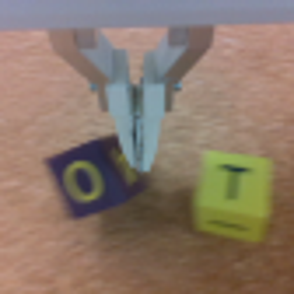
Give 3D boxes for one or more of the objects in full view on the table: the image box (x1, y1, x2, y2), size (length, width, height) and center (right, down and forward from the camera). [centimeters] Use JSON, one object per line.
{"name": "yellow letter block", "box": [192, 150, 273, 242], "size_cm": [4.7, 4.2, 3.6], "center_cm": [4.9, 2.3, 20.3]}

